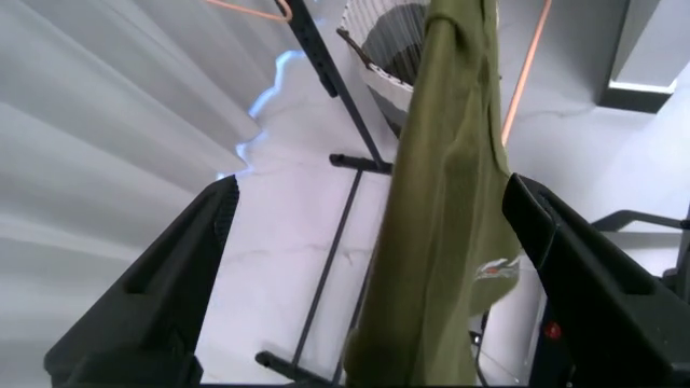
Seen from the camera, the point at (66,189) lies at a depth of 36.1 inches.
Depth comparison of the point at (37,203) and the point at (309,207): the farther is the point at (309,207).
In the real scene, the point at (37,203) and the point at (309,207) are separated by 29.9 inches, point to point.
